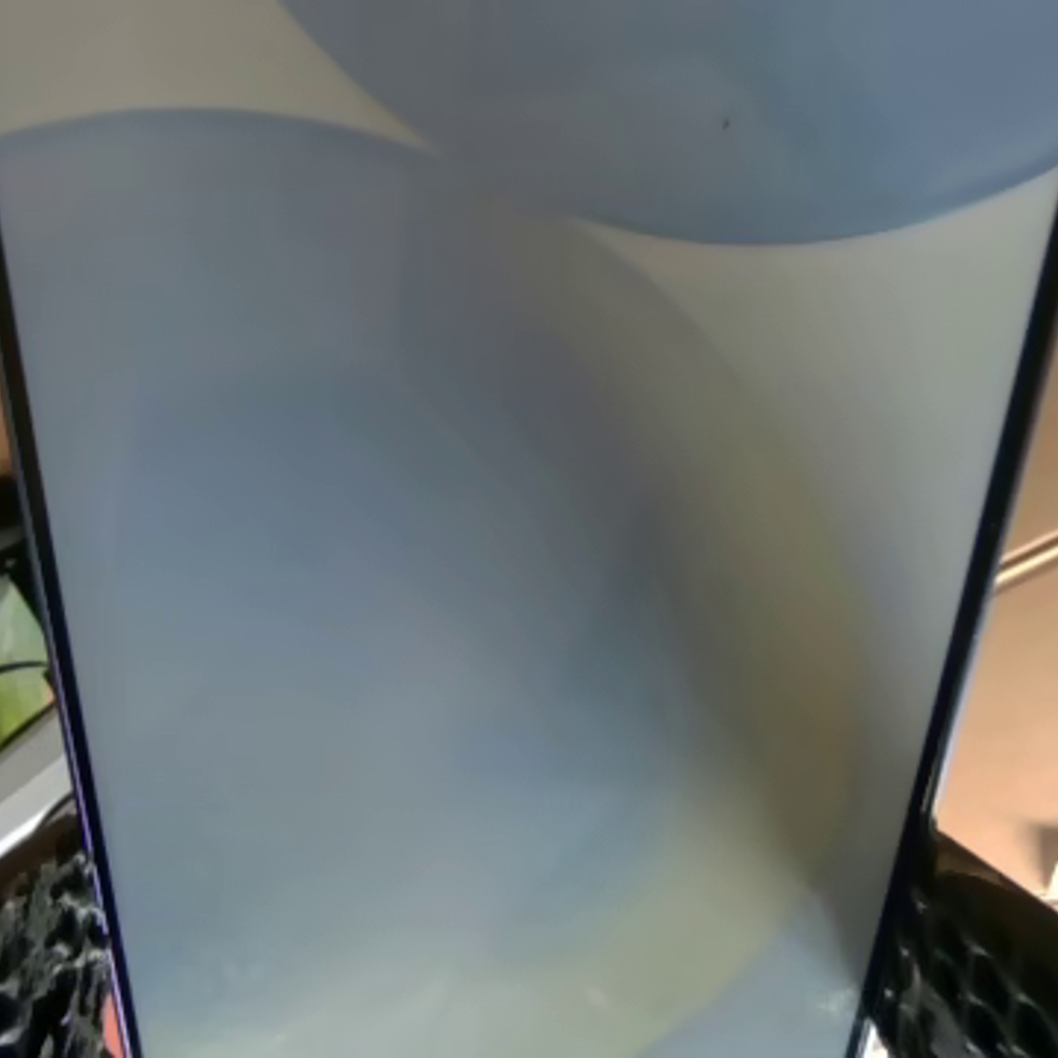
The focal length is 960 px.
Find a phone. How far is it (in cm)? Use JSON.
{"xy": [527, 298], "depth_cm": 6.6}
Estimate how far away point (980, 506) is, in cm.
7.1
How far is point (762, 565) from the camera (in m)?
0.07
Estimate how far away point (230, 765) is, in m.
0.08
